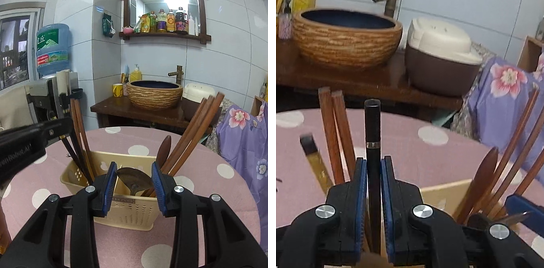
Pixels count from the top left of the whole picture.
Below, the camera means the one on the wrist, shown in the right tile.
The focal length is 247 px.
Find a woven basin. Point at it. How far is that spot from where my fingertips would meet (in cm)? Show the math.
Where the fingertips would meet: pixel (373, 165), depth: about 13.1 cm
Woven basin: pixel (346, 36), depth: about 67.6 cm
Forward = object depth - fingertip depth = 67.6 - 13.1 = 54.5 cm
Right of the fingertips: about -7.6 cm
Down from the fingertips: about -21.7 cm
Straight-line distance = sqrt(forward^2 + right^2 + down^2) = sqrt(54.5^2 + (-7.6)^2 + (-21.7)^2) = 59.2 cm
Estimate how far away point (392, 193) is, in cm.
8.8
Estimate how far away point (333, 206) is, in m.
0.08
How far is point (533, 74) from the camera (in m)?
0.90
